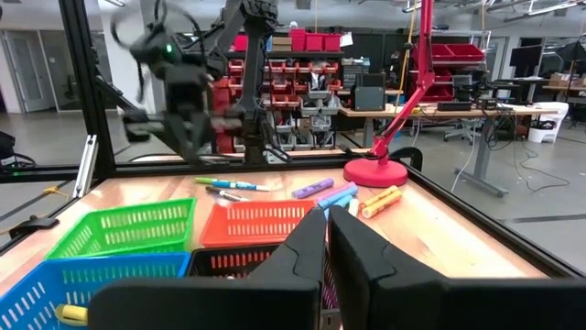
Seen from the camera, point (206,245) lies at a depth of 0.38 m.
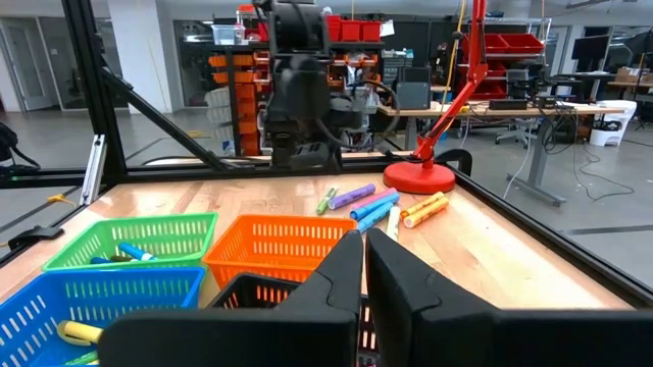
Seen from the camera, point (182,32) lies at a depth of 4.24 m.
